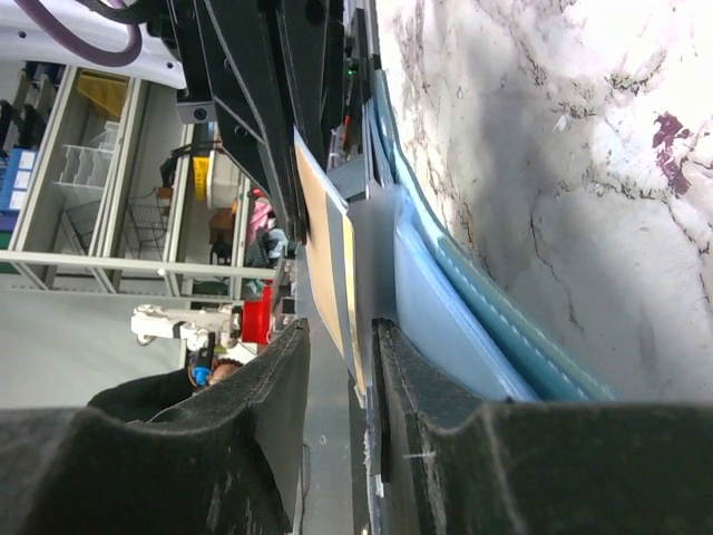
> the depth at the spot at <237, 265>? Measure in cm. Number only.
217.0
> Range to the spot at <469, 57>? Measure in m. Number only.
0.240
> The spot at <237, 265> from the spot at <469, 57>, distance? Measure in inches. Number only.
80.5
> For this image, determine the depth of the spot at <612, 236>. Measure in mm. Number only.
139
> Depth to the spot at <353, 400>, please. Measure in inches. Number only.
16.0
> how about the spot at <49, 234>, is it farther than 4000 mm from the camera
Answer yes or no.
No.
